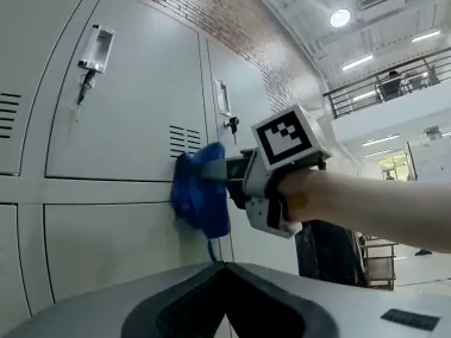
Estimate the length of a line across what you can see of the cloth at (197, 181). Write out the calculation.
Real size ≈ 13.0 cm
Endpoints: (195, 153), (201, 231)
Size in the image = √((201 − 195)² + (231 − 153)²) = 78 px
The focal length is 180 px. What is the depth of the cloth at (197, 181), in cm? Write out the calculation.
Distance = focal length × real size / size in the image = 180 × 13.0 / 78 = 30.0 cm
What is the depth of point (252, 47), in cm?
177.5
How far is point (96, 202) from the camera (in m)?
0.193
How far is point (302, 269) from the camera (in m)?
0.889
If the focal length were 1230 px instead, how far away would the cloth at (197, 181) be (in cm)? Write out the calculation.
Distance = focal length × real size / size in the image = 1230 × 13.0 / 78 = 205.0 cm
